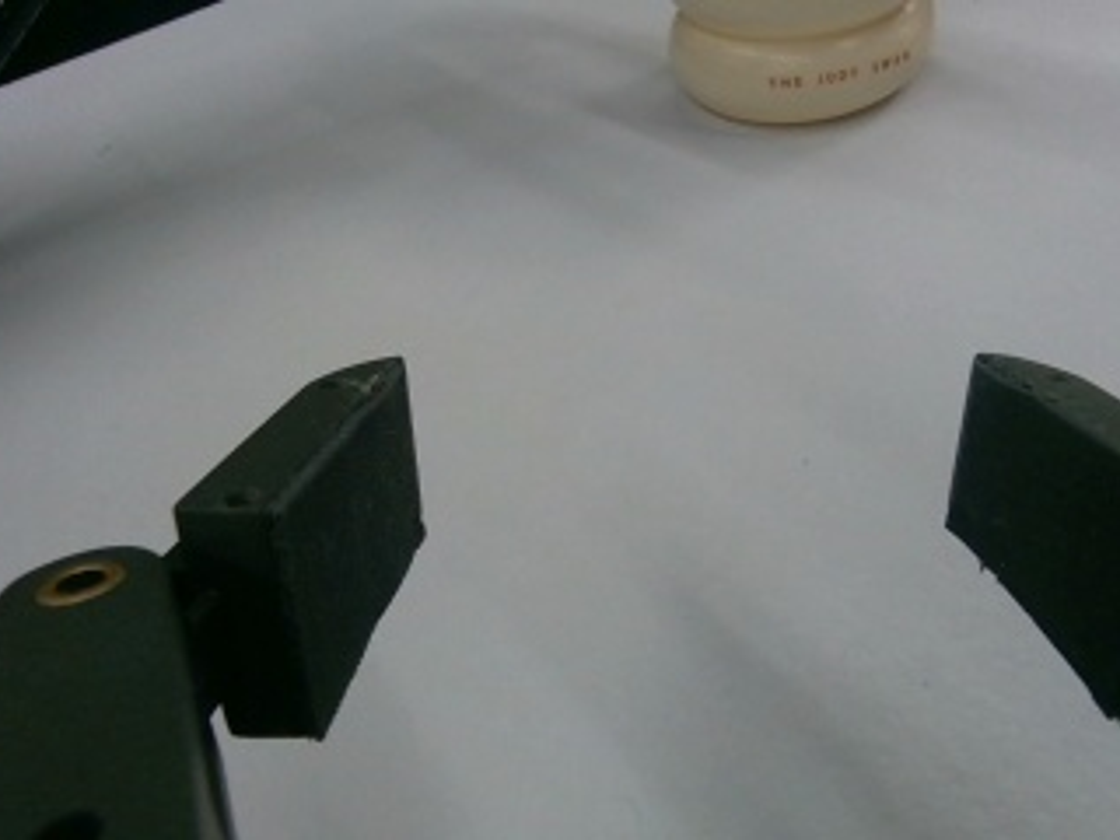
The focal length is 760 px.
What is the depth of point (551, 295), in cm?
24.5
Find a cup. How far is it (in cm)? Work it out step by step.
Pixel: (803, 68)
Edges: (673, 63), (922, 63)
Size in pixels = 922 - 673 = 249 px
Physical size ~ 9.3 cm
Depth = focal length * physical size / size in pixels = 760 * 9.3 / 249 = 28.4 cm
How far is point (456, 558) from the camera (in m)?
0.183
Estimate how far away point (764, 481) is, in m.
0.184
